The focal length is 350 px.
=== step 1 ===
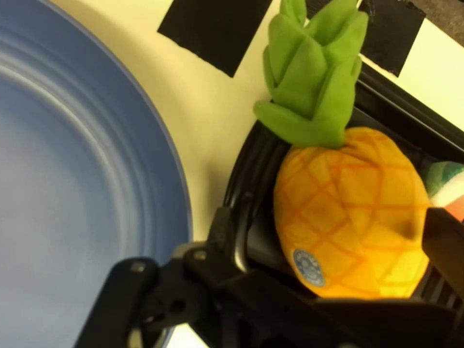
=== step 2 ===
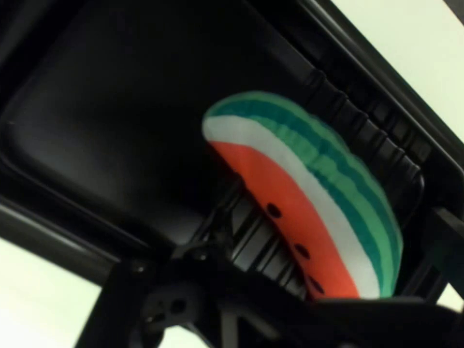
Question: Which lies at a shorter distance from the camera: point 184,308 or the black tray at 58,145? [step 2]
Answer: Point 184,308

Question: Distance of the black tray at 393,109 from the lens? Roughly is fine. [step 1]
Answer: Roughly 21 centimetres

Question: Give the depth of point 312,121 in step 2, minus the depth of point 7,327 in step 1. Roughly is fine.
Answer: -5 centimetres

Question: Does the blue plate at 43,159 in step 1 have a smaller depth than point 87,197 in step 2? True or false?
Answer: False

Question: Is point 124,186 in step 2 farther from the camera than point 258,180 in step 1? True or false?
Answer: False

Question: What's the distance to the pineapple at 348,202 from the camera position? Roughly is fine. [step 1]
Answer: Roughly 16 centimetres

